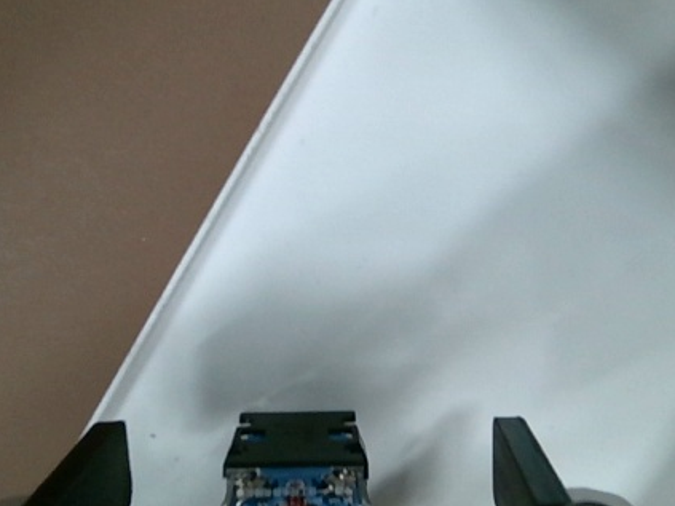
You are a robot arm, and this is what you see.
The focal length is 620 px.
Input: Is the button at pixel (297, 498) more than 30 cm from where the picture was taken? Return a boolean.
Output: false
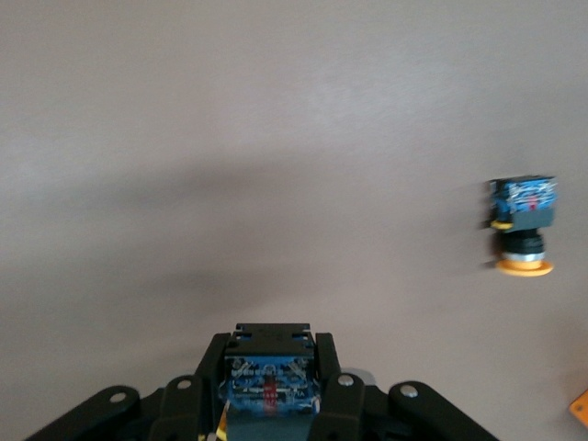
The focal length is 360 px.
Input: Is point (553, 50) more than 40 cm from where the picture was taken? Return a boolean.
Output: false
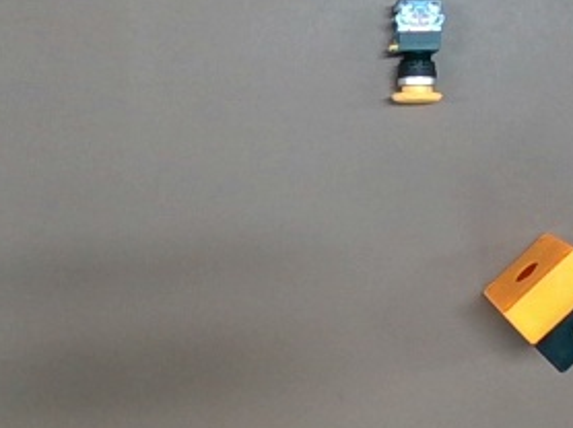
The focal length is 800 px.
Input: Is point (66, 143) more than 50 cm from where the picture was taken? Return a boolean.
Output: true
